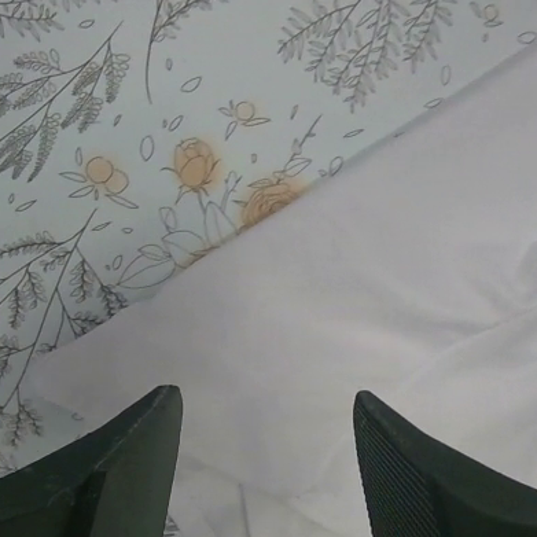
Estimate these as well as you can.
Input: Euclidean distance, fingertips → the white cloth at (451, 275)?
Output: Around 13.7 cm, I'd say.
